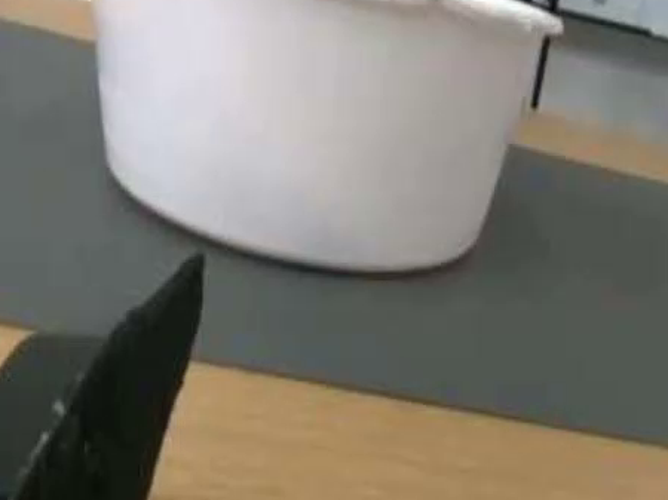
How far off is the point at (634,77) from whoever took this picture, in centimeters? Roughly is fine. 299
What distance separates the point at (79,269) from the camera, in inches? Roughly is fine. 11
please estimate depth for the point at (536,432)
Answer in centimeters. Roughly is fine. 24
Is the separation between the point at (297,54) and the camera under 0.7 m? Yes
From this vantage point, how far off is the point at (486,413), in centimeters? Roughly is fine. 25
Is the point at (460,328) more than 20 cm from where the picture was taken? Yes
